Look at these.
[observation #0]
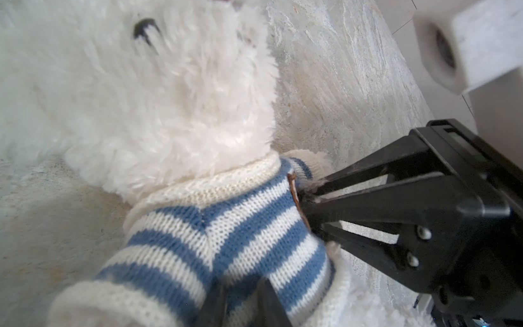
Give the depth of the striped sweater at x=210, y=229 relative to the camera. Approximately 0.076 metres.
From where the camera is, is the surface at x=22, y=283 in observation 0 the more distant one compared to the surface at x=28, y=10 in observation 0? Yes.
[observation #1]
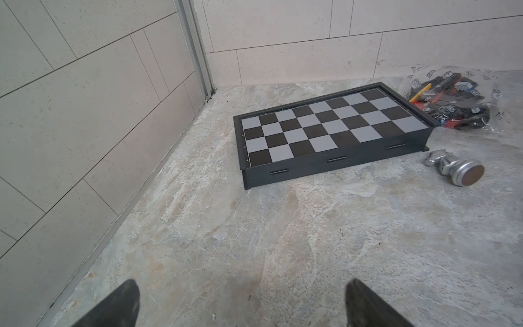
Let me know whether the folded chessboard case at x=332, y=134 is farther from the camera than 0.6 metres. No.
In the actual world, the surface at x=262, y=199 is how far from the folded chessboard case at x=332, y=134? Approximately 0.124 metres.
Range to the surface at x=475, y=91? Approximately 0.330 metres.
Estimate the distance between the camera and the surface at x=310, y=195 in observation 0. Approximately 0.155 metres.
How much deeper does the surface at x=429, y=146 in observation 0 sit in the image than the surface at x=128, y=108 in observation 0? Approximately 0.054 metres.
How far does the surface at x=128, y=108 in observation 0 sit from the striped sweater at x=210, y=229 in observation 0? Approximately 0.053 metres.
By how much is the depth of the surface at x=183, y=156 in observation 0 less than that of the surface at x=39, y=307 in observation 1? 0.157 metres.
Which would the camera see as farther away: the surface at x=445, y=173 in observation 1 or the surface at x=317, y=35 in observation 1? The surface at x=317, y=35 in observation 1.
